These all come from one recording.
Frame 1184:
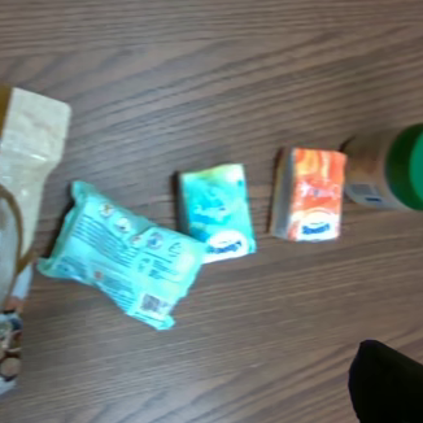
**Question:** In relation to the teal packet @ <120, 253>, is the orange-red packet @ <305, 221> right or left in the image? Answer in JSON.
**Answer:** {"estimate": "right"}

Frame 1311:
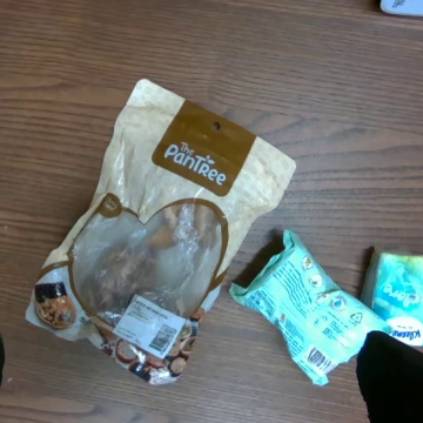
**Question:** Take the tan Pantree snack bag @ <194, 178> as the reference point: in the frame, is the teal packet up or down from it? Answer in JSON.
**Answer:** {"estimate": "down"}

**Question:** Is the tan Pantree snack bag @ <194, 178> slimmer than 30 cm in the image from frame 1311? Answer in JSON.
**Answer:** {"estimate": true}

